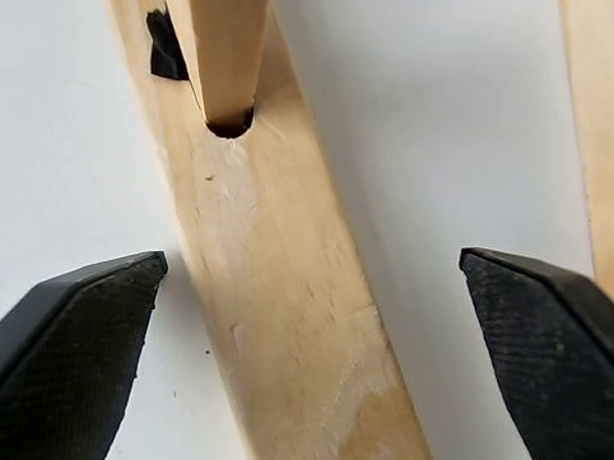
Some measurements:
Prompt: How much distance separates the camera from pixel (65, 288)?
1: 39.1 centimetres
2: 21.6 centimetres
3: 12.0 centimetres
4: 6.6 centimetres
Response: 4

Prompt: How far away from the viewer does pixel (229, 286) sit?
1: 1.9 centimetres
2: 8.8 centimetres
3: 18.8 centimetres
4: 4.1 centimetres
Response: 2

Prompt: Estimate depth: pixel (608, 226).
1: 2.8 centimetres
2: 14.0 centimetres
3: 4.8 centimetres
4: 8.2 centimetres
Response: 2

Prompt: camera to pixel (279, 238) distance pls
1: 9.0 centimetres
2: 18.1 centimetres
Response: 1

